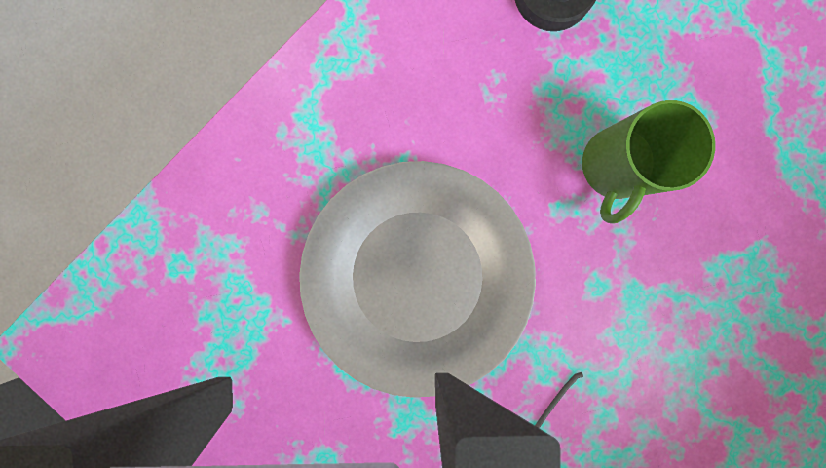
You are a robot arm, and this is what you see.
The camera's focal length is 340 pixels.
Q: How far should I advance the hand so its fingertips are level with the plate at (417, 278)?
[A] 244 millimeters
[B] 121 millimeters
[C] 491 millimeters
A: A
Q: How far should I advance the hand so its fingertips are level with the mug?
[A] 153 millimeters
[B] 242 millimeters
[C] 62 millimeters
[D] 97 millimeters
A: B
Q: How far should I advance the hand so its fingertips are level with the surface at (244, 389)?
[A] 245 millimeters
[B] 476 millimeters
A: A
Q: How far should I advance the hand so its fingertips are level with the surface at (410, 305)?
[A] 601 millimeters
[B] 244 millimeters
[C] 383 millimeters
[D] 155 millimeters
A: B
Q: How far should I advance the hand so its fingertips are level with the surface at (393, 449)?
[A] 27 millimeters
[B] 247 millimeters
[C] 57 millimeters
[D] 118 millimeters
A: B
